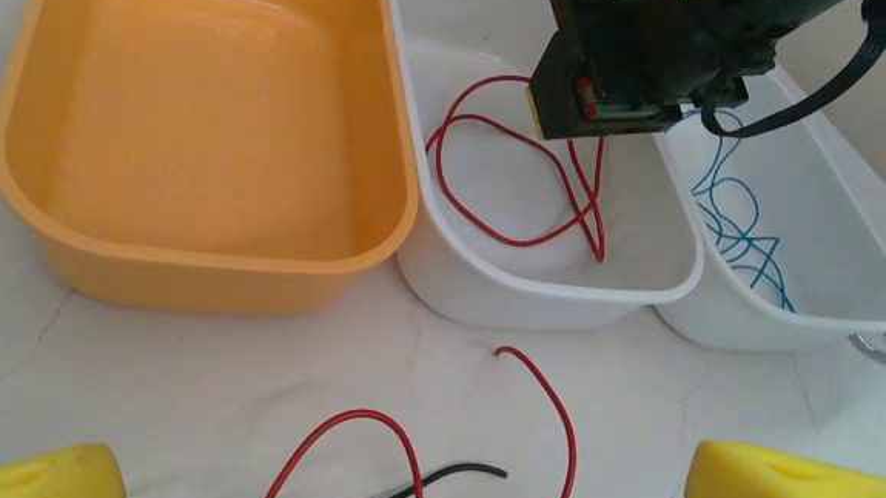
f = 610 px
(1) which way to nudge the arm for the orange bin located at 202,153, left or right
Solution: To reach the orange bin located at 202,153, the hand has to go left.
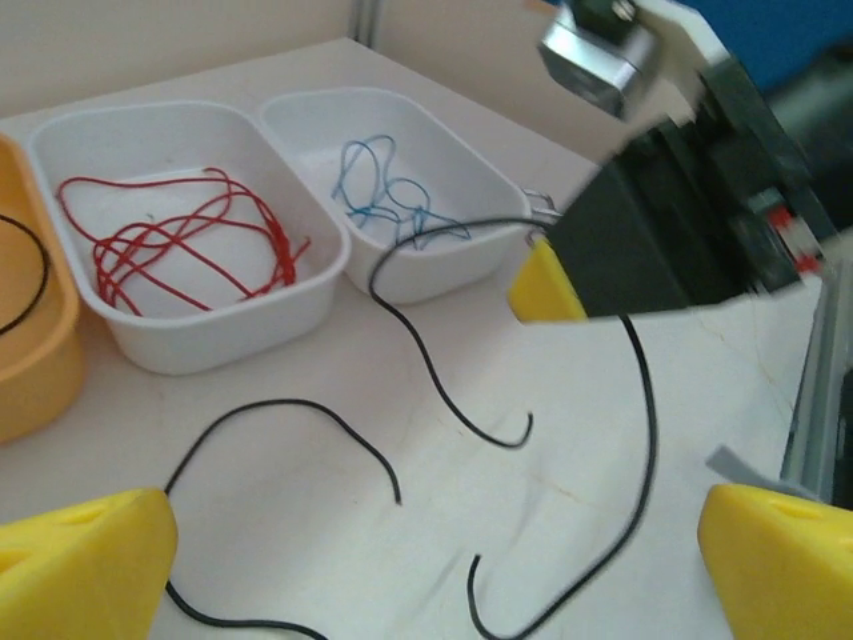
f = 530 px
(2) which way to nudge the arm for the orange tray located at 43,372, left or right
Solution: To reach the orange tray located at 43,372, the hand has to go left.
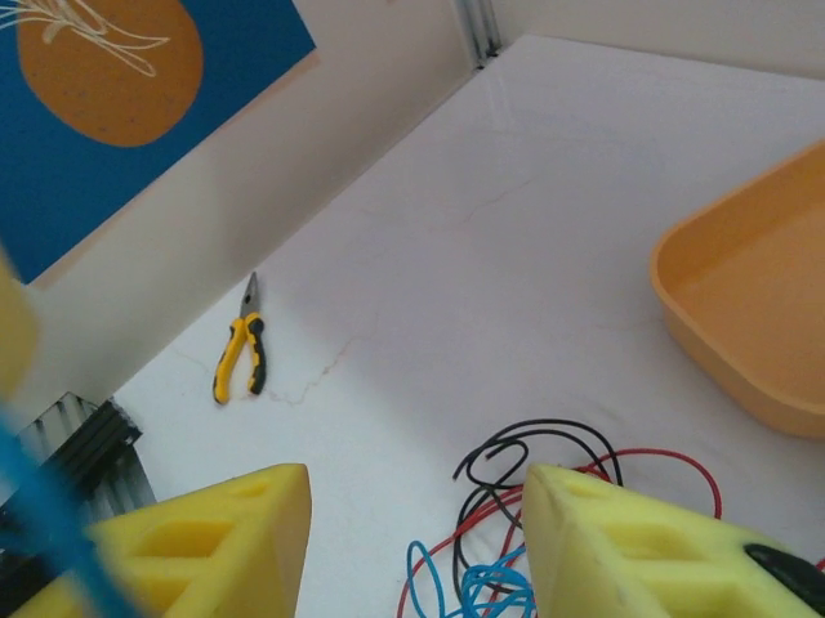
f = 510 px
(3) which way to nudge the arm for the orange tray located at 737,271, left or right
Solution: To reach the orange tray located at 737,271, the hand has to go right.
